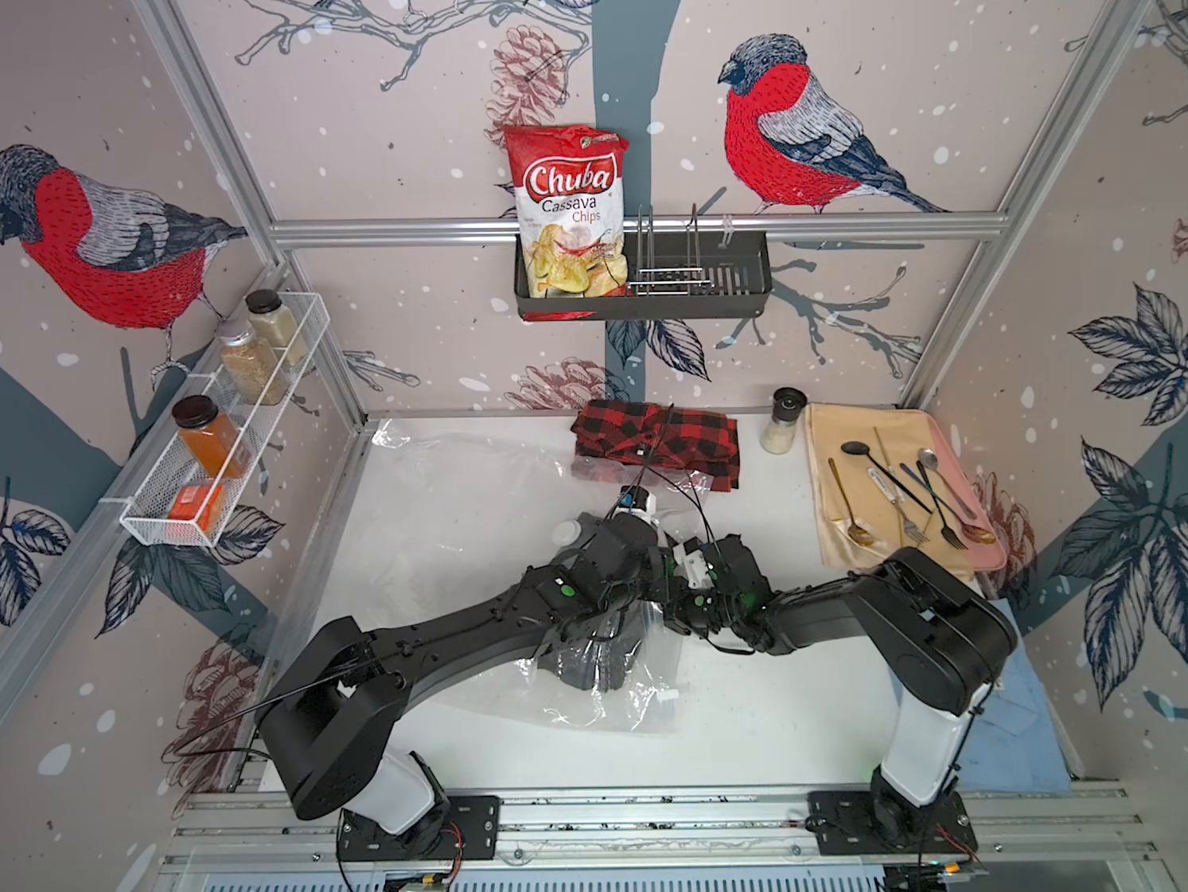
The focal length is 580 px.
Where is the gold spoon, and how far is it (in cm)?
(858, 534), 101.8 cm
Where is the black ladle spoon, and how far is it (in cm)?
(854, 448), 116.0 cm
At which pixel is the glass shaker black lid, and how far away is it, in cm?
(781, 432), 113.7 cm
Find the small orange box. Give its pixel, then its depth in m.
(194, 501), 0.687 m
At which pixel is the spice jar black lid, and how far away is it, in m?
(270, 319), 0.818 m
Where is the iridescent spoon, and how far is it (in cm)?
(973, 532), 101.9 cm
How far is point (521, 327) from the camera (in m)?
1.147
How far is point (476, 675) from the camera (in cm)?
54.1
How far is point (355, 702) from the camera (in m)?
0.428
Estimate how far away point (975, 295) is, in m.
1.034
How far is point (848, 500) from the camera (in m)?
1.077
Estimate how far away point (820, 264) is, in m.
1.056
